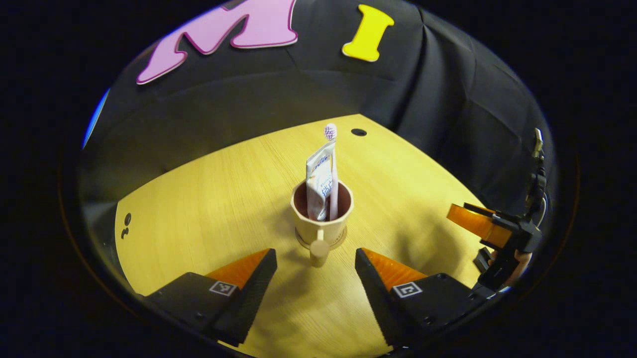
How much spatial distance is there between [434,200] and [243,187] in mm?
432

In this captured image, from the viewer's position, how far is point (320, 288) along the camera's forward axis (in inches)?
7.47

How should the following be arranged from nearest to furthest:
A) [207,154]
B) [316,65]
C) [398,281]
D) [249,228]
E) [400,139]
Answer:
1. [398,281]
2. [249,228]
3. [316,65]
4. [207,154]
5. [400,139]

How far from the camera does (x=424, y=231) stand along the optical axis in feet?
0.829

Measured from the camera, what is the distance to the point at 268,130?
1.419 ft

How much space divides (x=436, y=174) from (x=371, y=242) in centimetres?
31.0

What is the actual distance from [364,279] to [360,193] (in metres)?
0.222

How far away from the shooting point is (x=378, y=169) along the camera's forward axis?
36.2cm

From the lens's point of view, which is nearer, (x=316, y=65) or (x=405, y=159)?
(x=316, y=65)

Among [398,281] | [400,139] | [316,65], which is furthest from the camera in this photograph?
[400,139]

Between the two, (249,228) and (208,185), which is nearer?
(249,228)

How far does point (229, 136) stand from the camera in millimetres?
370

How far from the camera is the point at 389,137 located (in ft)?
1.529

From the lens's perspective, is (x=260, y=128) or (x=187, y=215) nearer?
(x=187, y=215)

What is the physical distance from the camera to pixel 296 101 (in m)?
0.386

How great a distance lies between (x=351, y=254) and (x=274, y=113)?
1.375ft

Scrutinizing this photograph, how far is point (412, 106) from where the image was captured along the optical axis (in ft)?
1.842

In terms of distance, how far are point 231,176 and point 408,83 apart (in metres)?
0.785

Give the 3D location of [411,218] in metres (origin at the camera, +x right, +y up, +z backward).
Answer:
(0.188, -0.077, -0.273)

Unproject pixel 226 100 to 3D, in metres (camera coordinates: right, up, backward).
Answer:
(-0.209, 0.219, -0.274)

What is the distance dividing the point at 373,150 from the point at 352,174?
12.9 centimetres

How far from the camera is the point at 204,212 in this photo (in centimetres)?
26.3

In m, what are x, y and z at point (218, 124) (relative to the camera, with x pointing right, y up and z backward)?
(-0.247, 0.172, -0.316)
